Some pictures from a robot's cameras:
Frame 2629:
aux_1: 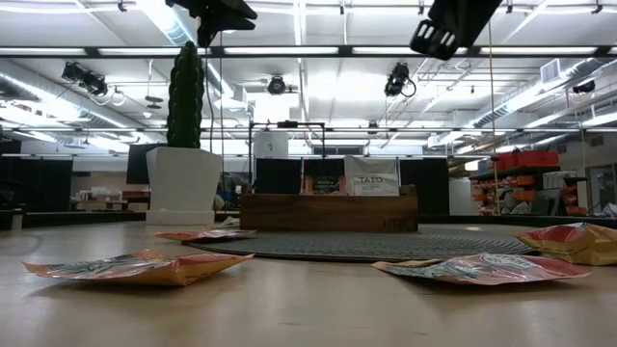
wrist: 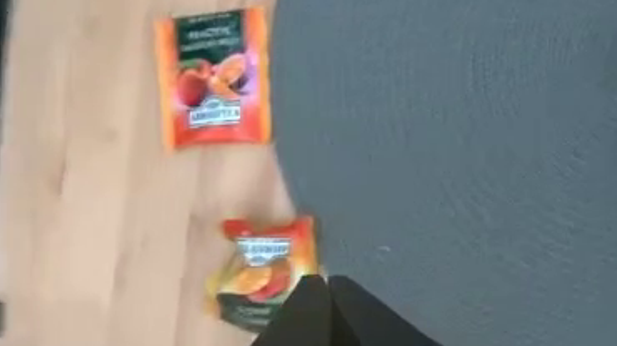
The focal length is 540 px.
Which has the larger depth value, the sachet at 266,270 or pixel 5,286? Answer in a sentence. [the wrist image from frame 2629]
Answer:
Of the pair the sachet at 266,270 and pixel 5,286, the one farther out is pixel 5,286.
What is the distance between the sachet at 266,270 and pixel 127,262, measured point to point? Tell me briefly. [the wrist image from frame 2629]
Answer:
The distance from the sachet at 266,270 to pixel 127,262 is 0.098m.
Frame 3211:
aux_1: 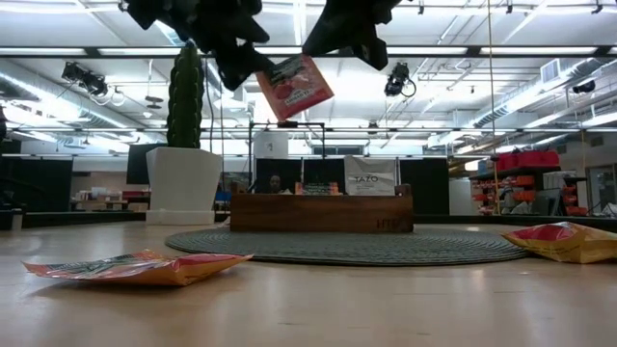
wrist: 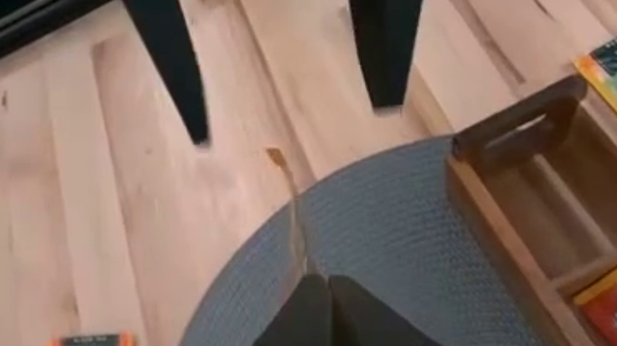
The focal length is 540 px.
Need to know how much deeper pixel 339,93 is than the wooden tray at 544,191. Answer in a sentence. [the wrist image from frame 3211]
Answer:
Along the optical axis, pixel 339,93 is offset behind the wooden tray at 544,191 by 0.077m.
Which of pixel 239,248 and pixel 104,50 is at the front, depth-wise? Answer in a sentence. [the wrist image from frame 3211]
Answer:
When pixel 239,248 and pixel 104,50 are compared by distance to the camera, the closer is pixel 239,248.
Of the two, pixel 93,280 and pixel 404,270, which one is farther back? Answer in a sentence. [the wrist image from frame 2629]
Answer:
Seen from the camera, of pixel 93,280 and pixel 404,270 the further one is pixel 93,280.
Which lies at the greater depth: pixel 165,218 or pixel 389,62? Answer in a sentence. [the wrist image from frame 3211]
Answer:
Between pixel 165,218 and pixel 389,62, the more distant from the lens is pixel 165,218.
